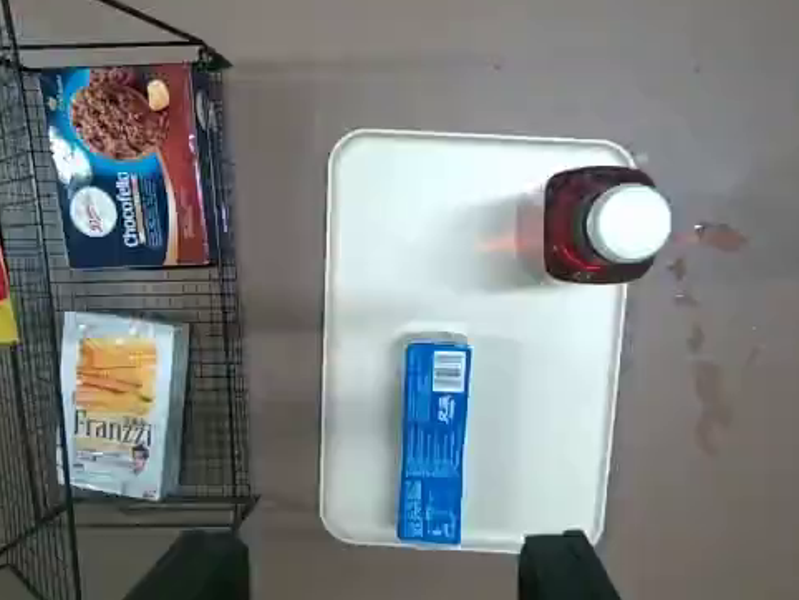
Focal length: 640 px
In this image, is the pale snack pack narrower than 6 cm?
[A] No
[B] Yes
A
Before I do anything, I need to know how wide the blue Oreo box @ 433,436 is.
[A] 2.7 cm
[B] 7.6 cm
[C] 5.4 cm
[D] 3.8 cm
C
What is the real-world size of the blue Oreo box @ 433,436 at its longest?
[A] 35.5 cm
[B] 17.9 cm
[C] 9.0 cm
B
Work out how long the pale snack pack is.
[A] 4.1 cm
[B] 15.7 cm
[C] 2.1 cm
[D] 8.0 cm
B
Determine the distance from the blue Oreo box @ 433,436 to the pale snack pack @ 121,405.
[A] 27.0 cm
[B] 56.9 cm
A
What is the distance between the dark chocolate box @ 128,168 and the white tray @ 529,405, measured point to point?
[A] 20.2 cm
[B] 10.3 cm
[C] 77.3 cm
[D] 39.5 cm
D
